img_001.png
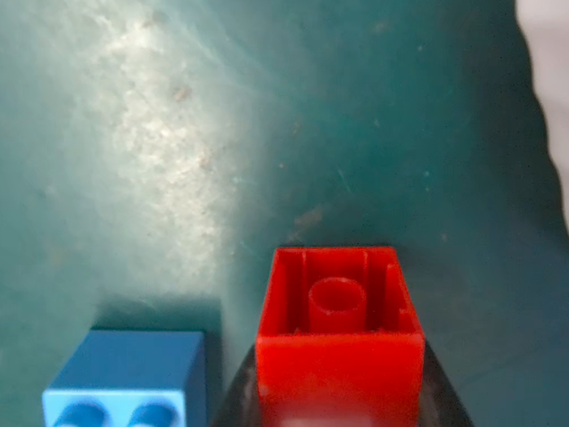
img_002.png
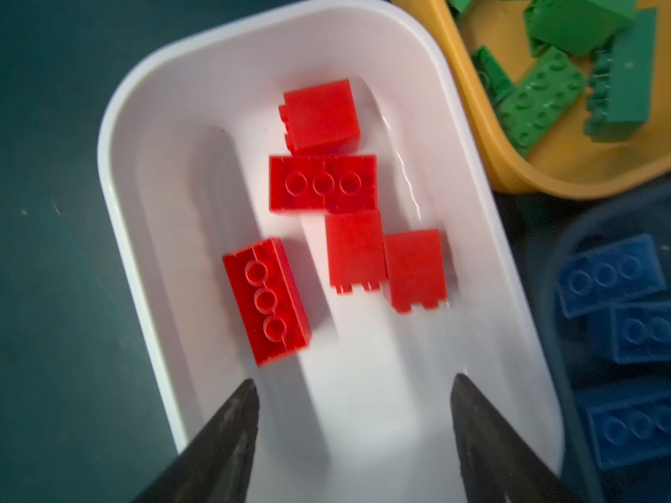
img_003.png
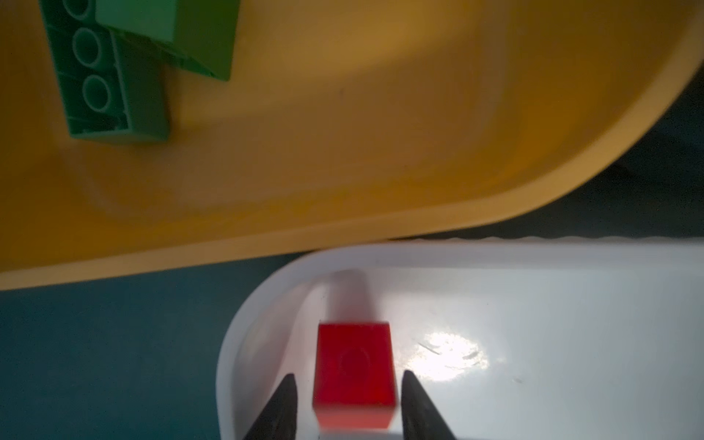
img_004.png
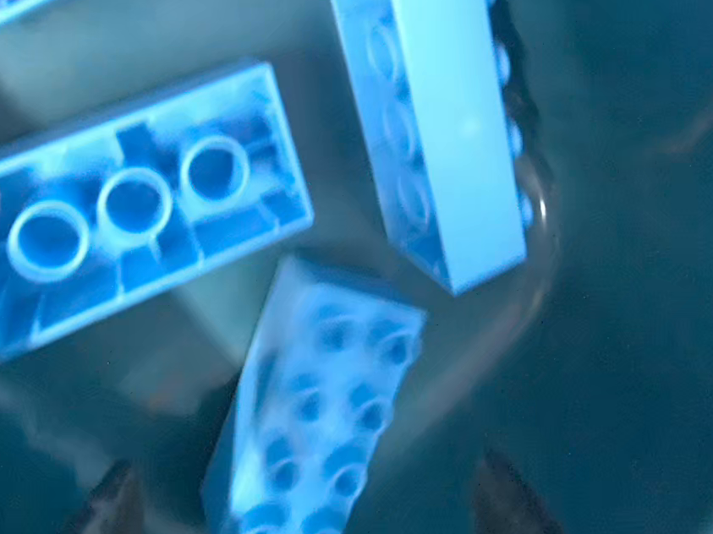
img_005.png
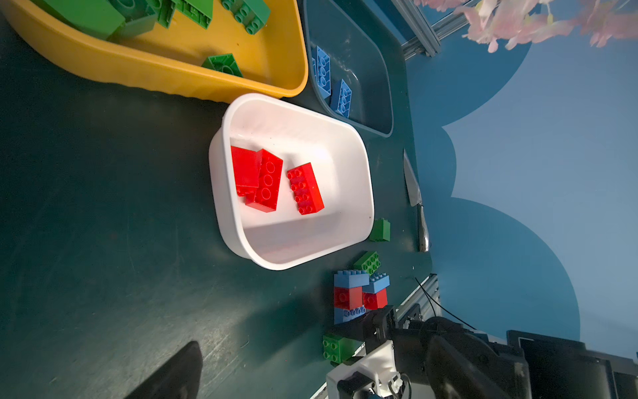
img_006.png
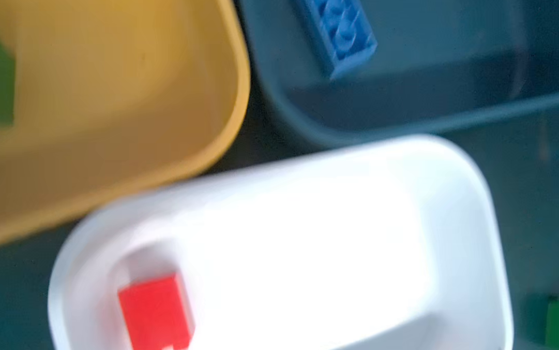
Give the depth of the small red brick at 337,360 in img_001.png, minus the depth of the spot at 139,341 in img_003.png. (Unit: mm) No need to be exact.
-85 millimetres.

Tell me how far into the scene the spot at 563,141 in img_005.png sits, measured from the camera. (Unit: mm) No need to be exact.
560 millimetres.

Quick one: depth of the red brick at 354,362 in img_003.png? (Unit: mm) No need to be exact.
96 millimetres.

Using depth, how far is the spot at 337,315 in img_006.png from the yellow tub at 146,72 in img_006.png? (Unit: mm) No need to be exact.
196 millimetres.

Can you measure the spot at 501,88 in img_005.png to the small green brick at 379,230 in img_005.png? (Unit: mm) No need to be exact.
541 millimetres.

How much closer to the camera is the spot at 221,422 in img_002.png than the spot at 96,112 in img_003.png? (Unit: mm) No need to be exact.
34 millimetres.

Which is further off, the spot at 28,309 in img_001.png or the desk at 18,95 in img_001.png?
The spot at 28,309 in img_001.png.

